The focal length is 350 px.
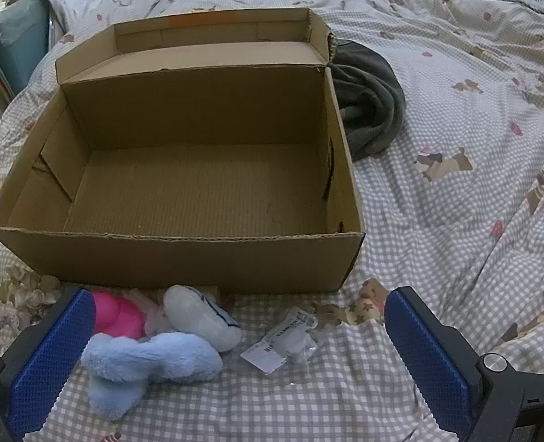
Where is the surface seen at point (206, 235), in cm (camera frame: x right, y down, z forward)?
(-6.0, 1.4, 32.0)

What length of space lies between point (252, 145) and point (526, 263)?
312 millimetres

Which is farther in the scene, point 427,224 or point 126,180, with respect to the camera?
point 126,180

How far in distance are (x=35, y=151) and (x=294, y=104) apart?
0.26 m

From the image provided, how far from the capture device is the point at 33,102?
1.609ft

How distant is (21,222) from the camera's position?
0.25 metres

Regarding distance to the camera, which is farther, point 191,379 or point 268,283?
point 268,283

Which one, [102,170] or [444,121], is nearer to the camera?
[102,170]

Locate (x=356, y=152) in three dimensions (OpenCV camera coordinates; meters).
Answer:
(0.096, -0.076, 0.378)

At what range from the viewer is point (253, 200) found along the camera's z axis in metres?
0.34

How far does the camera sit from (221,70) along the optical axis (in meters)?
0.30

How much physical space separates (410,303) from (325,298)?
188 mm

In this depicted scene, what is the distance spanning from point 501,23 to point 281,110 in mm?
747

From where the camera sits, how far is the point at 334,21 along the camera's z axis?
2.293 feet

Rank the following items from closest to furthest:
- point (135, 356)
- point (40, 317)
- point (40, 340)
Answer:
point (40, 340), point (135, 356), point (40, 317)

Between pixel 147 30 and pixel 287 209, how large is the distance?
1.109 feet

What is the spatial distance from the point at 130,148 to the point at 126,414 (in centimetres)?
30.1

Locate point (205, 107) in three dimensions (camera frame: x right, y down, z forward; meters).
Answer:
(-0.068, -0.117, 0.341)

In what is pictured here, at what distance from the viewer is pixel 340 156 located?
262 mm

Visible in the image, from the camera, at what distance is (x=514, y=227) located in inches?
11.09

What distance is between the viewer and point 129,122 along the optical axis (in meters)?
0.35

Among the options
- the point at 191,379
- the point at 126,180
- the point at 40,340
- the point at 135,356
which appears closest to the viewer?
the point at 40,340

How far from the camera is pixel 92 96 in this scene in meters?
0.32
